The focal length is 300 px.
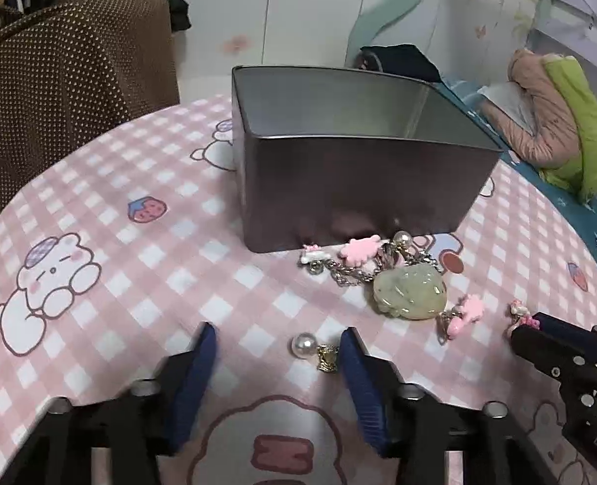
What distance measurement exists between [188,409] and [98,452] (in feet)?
0.194

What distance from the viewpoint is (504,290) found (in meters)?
0.159

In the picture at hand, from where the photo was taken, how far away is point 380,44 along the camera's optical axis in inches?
43.96

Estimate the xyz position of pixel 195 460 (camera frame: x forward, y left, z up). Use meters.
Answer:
(0.087, 0.038, -0.082)

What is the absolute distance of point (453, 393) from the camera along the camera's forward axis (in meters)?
0.115

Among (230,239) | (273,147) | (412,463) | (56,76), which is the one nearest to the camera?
(412,463)

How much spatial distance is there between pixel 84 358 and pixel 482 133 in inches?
9.60

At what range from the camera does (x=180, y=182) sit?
0.184m

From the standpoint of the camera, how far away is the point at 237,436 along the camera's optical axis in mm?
96

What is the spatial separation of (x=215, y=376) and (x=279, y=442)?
3.8cm

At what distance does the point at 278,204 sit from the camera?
0.434ft

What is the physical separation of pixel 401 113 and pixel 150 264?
20.3 centimetres

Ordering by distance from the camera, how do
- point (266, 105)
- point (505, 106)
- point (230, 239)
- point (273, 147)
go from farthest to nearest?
point (505, 106) > point (266, 105) > point (230, 239) > point (273, 147)

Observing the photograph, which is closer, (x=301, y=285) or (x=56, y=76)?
(x=301, y=285)

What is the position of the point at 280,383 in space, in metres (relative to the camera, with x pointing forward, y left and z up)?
(0.113, 0.007, -0.057)

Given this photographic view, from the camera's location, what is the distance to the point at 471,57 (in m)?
1.192

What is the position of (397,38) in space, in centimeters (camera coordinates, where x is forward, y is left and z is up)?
(110.7, -47.3, 94.4)

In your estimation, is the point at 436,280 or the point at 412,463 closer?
the point at 412,463

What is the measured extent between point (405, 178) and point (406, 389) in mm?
97

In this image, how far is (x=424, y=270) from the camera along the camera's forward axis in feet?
0.486

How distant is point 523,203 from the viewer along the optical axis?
227mm

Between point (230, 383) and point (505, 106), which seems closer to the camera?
point (230, 383)

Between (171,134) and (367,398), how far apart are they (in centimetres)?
23.3
